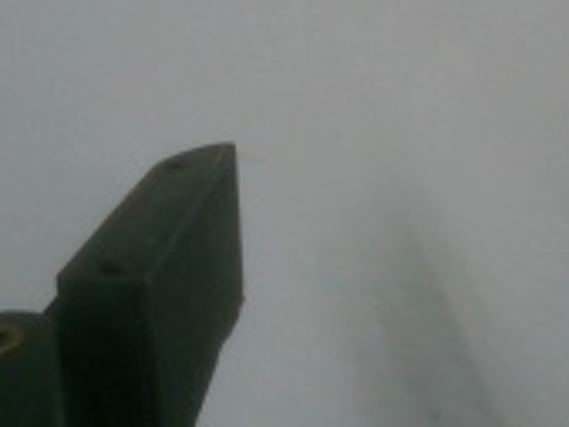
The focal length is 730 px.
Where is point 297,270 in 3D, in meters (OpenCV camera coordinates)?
(0.004, 0.013, 0.169)

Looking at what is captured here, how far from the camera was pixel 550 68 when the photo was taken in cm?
18.3

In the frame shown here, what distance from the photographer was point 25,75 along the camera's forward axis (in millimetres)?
192

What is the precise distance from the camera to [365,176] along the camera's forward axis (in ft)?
0.577

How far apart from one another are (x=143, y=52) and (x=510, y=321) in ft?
0.372

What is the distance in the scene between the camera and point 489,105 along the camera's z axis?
0.592 feet

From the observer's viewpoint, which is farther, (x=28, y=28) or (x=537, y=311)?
(x=28, y=28)

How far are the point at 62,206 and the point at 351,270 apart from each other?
2.71 inches

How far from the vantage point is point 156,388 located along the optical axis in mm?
74

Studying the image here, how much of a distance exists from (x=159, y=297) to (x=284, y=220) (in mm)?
100

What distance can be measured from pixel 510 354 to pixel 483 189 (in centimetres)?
3.9

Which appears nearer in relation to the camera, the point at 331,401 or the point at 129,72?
the point at 331,401

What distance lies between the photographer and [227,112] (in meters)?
0.184

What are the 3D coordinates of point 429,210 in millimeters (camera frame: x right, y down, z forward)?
(35, -1, 172)

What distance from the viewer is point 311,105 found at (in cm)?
18.4

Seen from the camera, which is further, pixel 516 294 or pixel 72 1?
pixel 72 1

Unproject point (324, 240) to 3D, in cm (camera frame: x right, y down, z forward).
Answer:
(1.0, 0.6, 17.1)

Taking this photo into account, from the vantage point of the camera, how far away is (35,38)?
19.5 centimetres

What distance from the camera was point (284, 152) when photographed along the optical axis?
179mm

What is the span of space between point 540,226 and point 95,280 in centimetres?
12.4

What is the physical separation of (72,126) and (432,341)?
10.1 centimetres
